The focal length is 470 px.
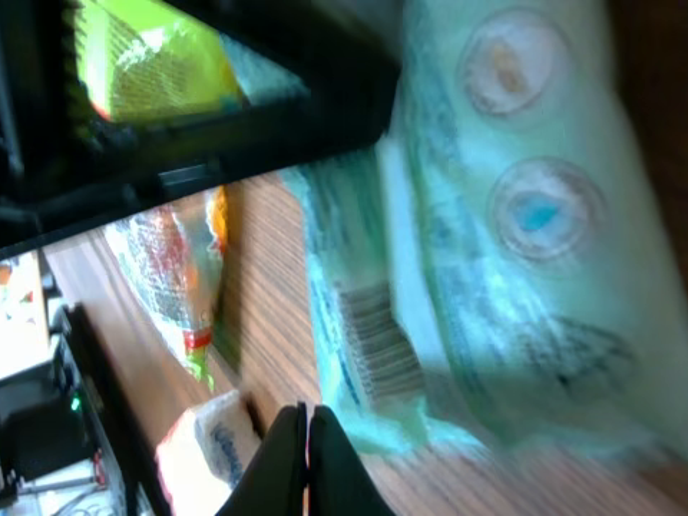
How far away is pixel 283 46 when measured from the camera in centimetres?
7.1

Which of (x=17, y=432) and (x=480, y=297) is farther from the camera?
(x=17, y=432)

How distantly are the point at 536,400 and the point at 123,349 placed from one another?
364mm

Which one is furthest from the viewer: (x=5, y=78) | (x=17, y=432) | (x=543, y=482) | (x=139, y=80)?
(x=17, y=432)

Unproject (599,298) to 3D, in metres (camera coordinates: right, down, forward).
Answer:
(0.032, 0.005, 0.061)

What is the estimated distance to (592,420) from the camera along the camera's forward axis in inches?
2.64

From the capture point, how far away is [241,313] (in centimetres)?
18.8

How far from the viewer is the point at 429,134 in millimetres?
73

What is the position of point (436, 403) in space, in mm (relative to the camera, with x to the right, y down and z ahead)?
(16, 26, 84)

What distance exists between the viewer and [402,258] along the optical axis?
8.3cm

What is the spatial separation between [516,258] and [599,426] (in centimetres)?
2.6

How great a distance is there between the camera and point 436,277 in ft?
0.25

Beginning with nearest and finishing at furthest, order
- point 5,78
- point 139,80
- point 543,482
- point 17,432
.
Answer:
point 5,78 < point 543,482 < point 139,80 < point 17,432

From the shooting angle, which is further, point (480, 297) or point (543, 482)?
point (543, 482)

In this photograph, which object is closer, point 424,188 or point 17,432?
point 424,188

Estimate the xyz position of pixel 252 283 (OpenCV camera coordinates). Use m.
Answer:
(-0.035, 0.010, 0.175)

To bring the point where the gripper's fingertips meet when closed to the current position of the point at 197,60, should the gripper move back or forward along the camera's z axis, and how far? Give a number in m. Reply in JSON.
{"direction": "forward", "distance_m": 0.041}

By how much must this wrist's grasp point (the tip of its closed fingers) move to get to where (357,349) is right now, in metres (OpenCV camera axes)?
(0.011, -0.016, 0.003)

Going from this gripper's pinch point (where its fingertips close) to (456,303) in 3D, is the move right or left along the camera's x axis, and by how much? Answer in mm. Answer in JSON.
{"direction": "right", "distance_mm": 25}

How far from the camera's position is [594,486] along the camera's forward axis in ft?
0.29

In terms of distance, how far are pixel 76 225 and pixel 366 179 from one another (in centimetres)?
5.3

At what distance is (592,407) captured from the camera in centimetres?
6.6

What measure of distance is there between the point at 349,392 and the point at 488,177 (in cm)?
5.6

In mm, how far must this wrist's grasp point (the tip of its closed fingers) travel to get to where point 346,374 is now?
14

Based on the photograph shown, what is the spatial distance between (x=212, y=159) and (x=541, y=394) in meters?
0.06

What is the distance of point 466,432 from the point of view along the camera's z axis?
0.269ft

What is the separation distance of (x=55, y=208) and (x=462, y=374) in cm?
7.2
